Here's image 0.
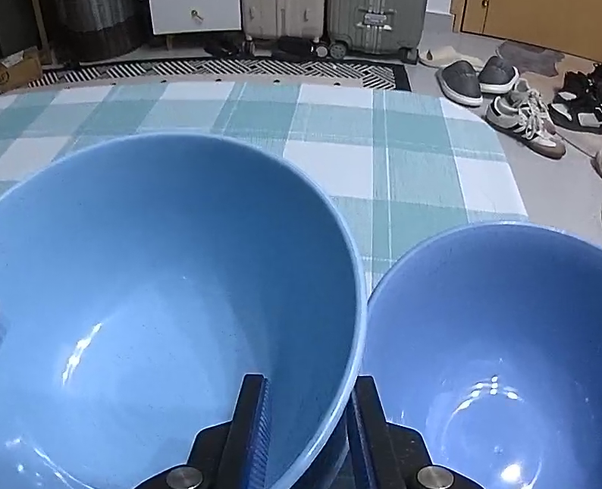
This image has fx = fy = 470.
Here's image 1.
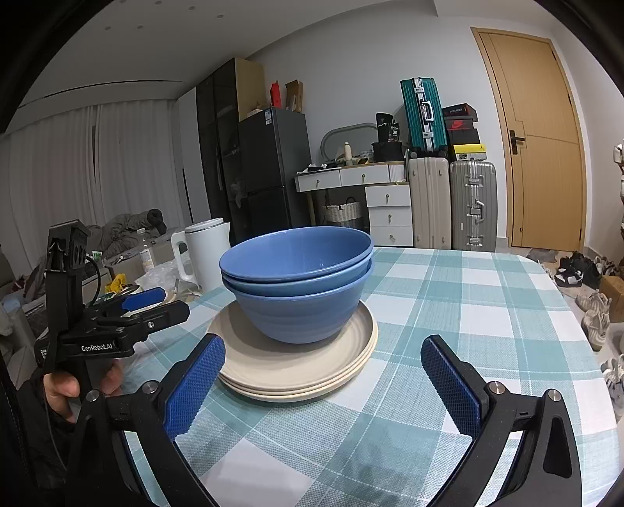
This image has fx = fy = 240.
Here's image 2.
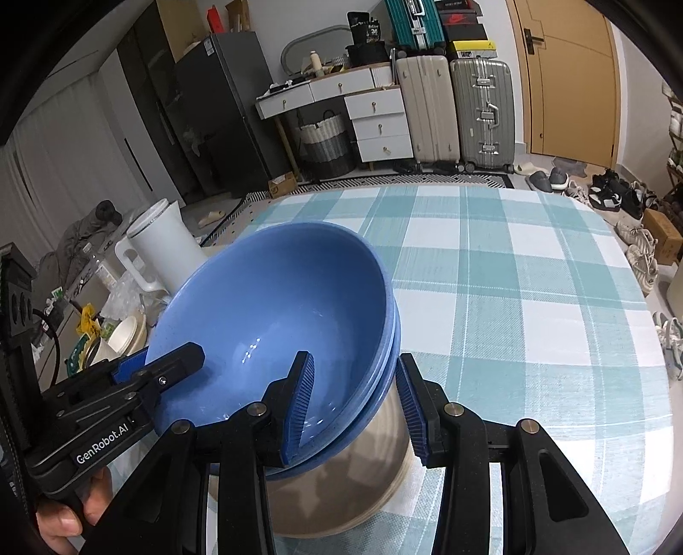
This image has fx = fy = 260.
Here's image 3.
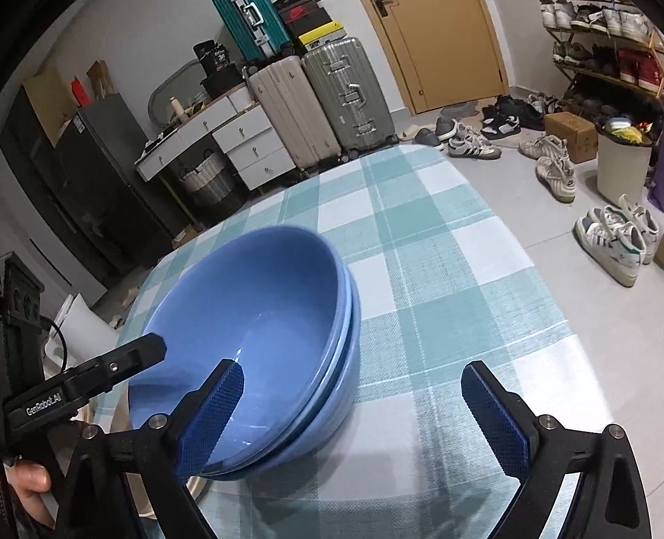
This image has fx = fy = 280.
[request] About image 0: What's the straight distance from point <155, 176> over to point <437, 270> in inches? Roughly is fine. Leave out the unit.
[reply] 6
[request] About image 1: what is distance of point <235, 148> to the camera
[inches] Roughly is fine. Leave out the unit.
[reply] 94
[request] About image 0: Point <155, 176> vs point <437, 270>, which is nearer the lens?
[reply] point <155, 176>
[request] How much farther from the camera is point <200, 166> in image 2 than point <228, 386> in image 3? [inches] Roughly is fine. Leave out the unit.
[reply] 78
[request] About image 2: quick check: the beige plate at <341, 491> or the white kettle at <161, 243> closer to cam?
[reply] beige plate
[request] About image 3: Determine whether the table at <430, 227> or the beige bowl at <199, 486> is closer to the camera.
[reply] beige bowl
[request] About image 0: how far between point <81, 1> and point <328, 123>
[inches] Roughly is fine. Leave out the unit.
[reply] 69
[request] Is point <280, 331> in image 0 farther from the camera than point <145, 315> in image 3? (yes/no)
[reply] no
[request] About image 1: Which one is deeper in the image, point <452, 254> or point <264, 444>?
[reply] point <452, 254>
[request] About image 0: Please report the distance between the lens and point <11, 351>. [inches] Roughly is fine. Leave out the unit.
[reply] 7
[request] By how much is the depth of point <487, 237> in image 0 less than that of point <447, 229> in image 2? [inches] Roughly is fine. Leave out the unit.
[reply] 6
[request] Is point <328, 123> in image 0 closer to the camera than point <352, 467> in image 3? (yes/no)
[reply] no
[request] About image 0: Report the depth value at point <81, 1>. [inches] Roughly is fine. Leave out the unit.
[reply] 64
